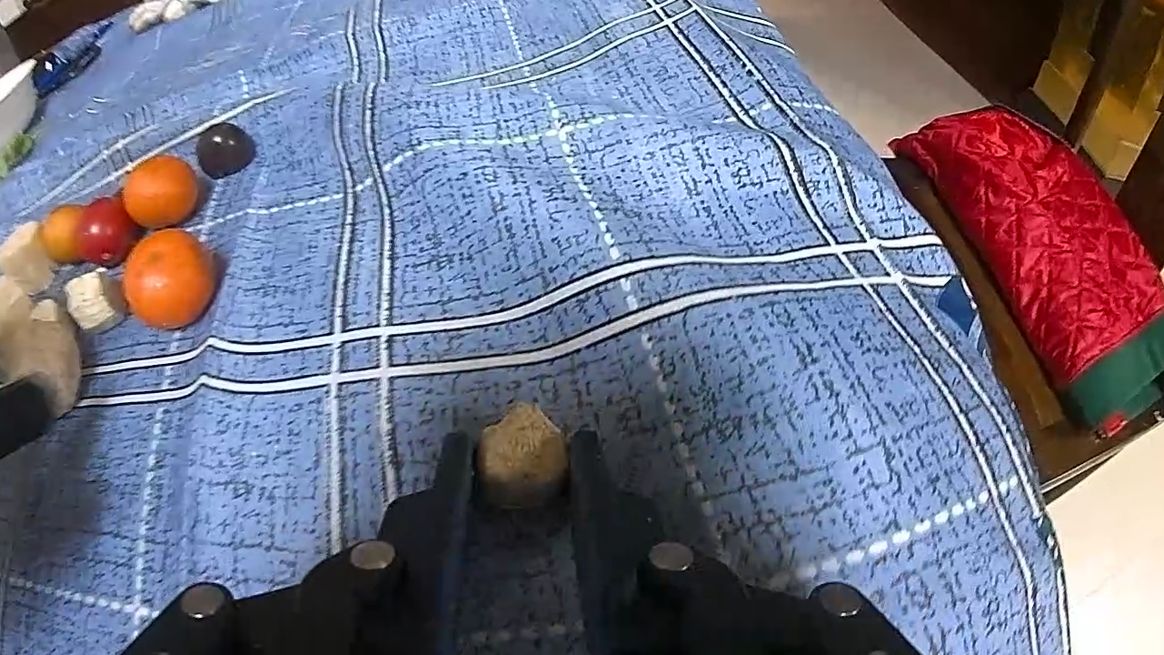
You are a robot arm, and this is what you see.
<question>Say the depth of the lone pale chunk located at x=521, y=453. I need it in cm.</question>
<answer>11.0 cm.</answer>
<question>Could you estimate how far the fruit group located at x=169, y=276 is from the camera (cm)?</question>
<answer>16.2 cm.</answer>
<question>I'm about to grab the lone pale chunk located at x=521, y=453. How wide is it (cm)?</question>
<answer>1.9 cm.</answer>
